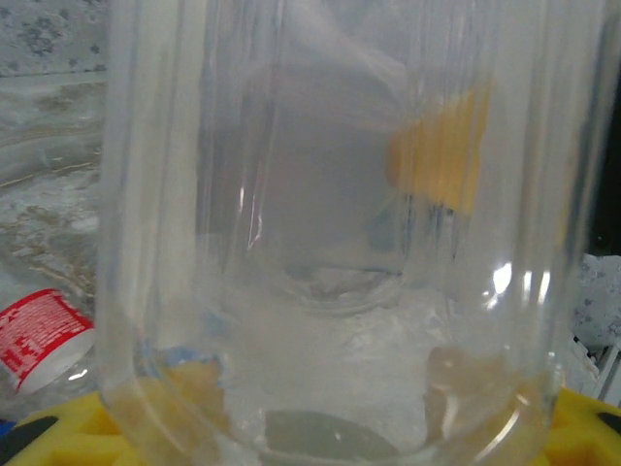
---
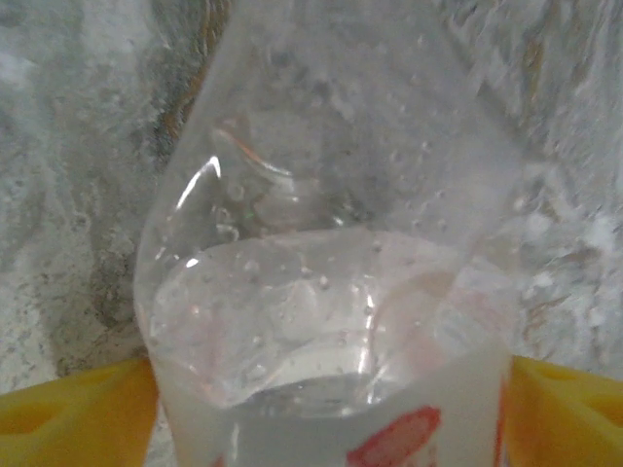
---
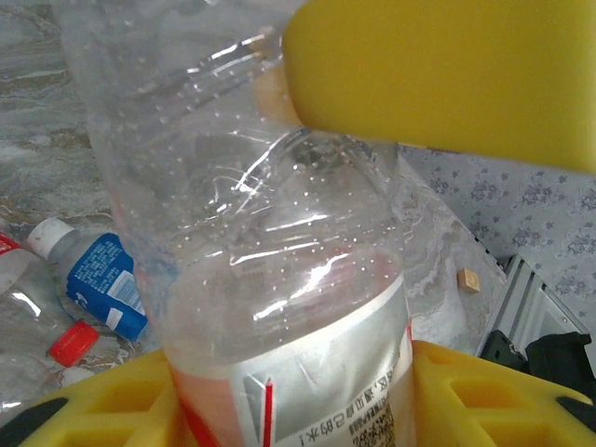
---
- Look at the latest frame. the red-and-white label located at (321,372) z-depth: 5.9cm.
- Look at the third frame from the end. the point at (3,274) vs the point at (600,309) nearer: The point at (3,274).
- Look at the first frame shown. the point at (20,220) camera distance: 35.3cm.
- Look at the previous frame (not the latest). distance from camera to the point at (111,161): 8.2cm.
